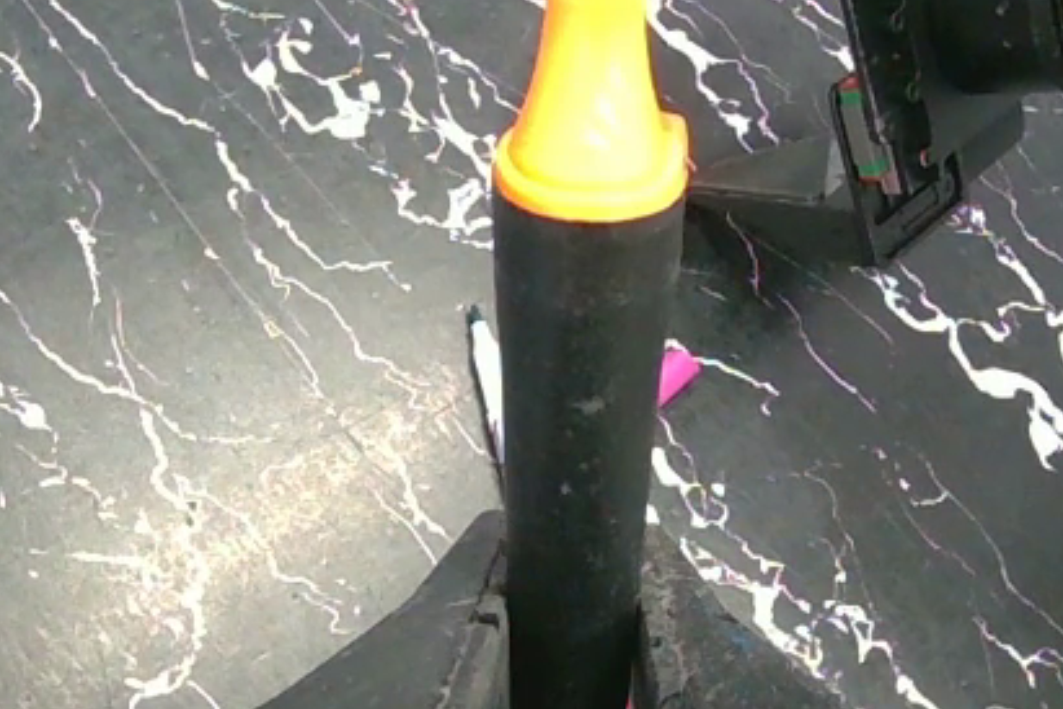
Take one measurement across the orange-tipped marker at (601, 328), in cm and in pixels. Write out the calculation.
True span ≈ 1.4 cm
Endpoints: (503, 328), (665, 328)
Span in the image = 665 − 503 = 162 px
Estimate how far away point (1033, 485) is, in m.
0.414
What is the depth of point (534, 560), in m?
0.108
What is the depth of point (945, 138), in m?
0.326
